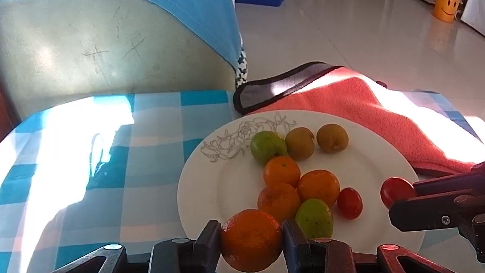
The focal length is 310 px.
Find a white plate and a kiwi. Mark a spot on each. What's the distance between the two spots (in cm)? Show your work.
White plate: pixel (220, 183), depth: about 25.3 cm
Kiwi: pixel (332, 136), depth: about 27.5 cm
Gap across the image: about 10.7 cm
Depth gap = 27.5 - 25.3 = 2.2 cm
Straight-line distance = sqrt(gap across the image^2 + depth gap^2) = sqrt(10.7^2 + 2.2^2) = 10.9 cm
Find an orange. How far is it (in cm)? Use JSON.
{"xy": [252, 237], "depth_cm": 13.2}
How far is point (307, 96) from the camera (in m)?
0.33
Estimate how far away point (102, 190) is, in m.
0.25
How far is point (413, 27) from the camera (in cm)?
165.2
